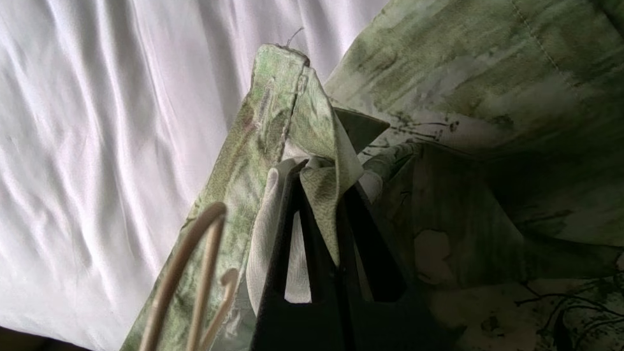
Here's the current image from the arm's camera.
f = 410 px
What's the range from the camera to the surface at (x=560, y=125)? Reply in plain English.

That's 7.0 in.

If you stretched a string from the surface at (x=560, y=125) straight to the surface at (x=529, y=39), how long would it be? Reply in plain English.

About 1.5 in.

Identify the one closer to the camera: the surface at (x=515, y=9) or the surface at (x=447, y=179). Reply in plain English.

Should be the surface at (x=515, y=9).

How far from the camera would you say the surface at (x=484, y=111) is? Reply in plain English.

Approximately 7.2 in.

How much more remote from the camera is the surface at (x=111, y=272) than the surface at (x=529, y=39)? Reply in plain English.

by 7.5 in

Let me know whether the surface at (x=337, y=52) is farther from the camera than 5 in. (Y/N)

Y

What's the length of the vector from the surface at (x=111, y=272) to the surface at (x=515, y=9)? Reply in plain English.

They're about 14.2 in apart.

